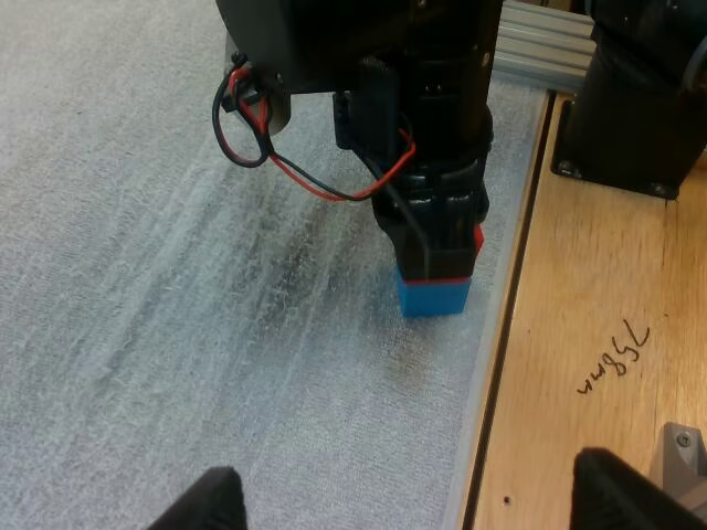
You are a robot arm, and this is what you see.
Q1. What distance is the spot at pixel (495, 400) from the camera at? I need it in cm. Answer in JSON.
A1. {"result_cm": 42.2}

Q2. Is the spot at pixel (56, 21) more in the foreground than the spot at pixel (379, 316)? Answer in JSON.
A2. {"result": false}

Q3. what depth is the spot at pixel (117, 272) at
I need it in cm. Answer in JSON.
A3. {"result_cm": 45.6}

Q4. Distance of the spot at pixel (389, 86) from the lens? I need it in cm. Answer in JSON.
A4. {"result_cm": 27.2}

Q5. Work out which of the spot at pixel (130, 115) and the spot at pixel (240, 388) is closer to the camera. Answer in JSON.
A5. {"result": "spot at pixel (240, 388)"}

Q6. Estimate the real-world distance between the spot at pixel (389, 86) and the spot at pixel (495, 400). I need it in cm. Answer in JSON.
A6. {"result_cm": 22.7}

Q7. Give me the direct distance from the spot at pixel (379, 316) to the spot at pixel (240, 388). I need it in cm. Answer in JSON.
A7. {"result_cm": 10.1}

